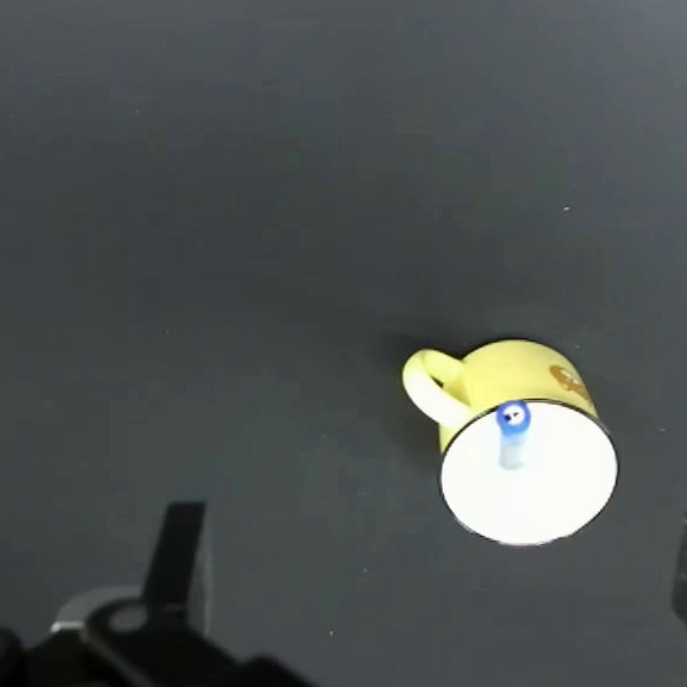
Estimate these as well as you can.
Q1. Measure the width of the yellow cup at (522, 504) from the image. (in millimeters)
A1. 82 millimeters

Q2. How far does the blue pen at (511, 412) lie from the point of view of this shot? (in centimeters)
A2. 43.2 centimeters

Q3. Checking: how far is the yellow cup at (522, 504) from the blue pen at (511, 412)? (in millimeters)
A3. 68 millimeters

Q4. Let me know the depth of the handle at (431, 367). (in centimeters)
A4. 51.0 centimeters

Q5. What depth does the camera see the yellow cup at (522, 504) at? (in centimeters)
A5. 47.7 centimeters

